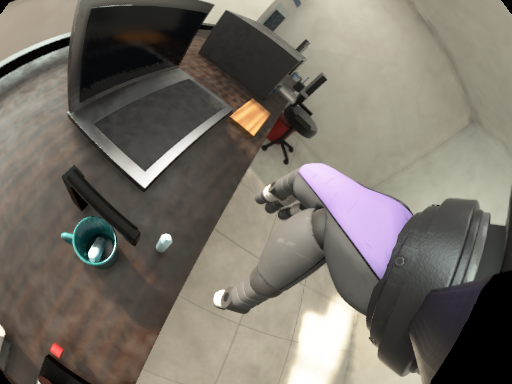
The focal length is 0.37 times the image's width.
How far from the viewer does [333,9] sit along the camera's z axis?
1.588 meters

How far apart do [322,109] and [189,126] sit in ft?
9.171

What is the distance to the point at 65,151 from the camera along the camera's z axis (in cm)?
29.2

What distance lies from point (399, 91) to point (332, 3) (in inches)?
66.18

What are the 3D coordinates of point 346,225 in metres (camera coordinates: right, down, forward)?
(0.033, 0.012, 0.062)

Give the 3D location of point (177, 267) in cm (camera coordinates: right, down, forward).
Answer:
(-17.7, 17.0, 37.4)

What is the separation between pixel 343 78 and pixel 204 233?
9.782 ft

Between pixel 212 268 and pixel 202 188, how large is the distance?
97.2 centimetres

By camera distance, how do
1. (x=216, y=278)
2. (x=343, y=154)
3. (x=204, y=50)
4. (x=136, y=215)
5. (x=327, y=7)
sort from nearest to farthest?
(x=136, y=215) → (x=204, y=50) → (x=216, y=278) → (x=327, y=7) → (x=343, y=154)

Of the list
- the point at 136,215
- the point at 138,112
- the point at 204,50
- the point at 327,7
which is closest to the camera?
the point at 136,215

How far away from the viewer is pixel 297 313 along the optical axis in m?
1.505

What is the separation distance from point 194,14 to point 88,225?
711 millimetres

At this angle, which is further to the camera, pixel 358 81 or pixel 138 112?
pixel 358 81

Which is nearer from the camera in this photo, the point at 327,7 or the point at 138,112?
the point at 138,112

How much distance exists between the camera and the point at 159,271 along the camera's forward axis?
1.131 feet

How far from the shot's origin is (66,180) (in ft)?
0.667

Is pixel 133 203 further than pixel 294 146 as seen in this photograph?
No

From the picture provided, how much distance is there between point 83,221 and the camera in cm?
21.7

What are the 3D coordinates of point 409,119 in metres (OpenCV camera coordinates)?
(2.579, -1.218, 2.242)

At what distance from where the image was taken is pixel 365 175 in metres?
3.260

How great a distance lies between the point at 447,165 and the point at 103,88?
154.74 inches

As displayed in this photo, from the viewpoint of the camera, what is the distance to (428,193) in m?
2.084

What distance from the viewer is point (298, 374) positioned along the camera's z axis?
1.135 meters
